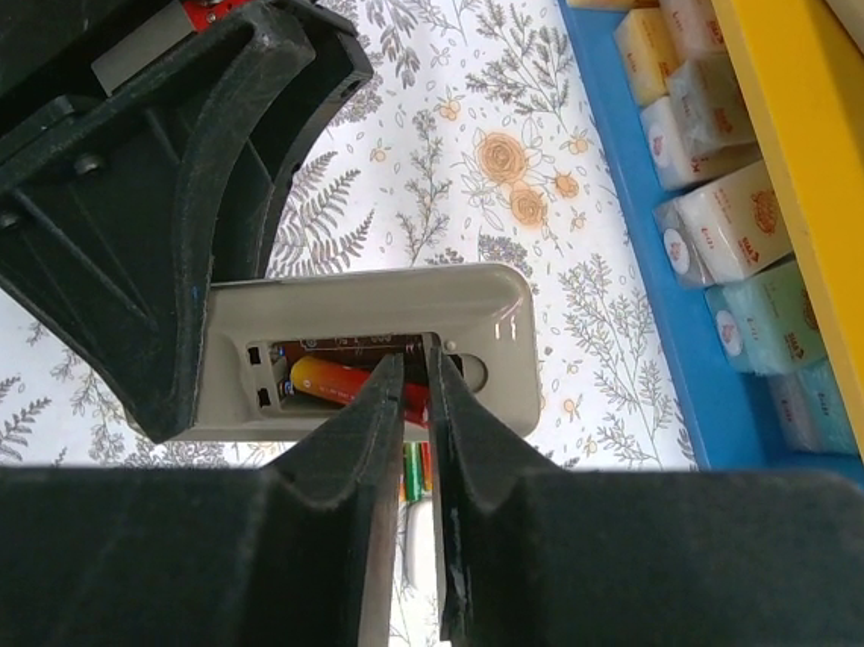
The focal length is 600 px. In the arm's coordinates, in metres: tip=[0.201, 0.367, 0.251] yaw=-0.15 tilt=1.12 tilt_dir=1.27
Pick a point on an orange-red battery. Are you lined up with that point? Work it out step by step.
Orange-red battery: at (328, 378)
Going straight down, the gripper lands at: (408, 369)
Offset right in the picture ~ -0.019 m
Offset up in the picture ~ -0.002 m
Picture right, in the arm's axes = (cos(yaw), sin(yaw)) = (cos(-0.15), sin(-0.15)) = (0.989, -0.149)
Picture up, in the arm's axes = (-sin(yaw), cos(yaw)) = (0.149, 0.989)
Move = offset right * picture right + offset up * picture up = -0.019 * (0.989, -0.149) + (-0.002) * (0.149, 0.989) = (-0.019, 0.001) m
New position = tip + move = (0.201, 0.367) + (-0.019, 0.001) = (0.182, 0.368) m
Length of the move = sqrt((-0.019)**2 + 0.001**2) = 0.019 m
Lined up (within 0.02 m)? 0.019 < 0.02, so yes
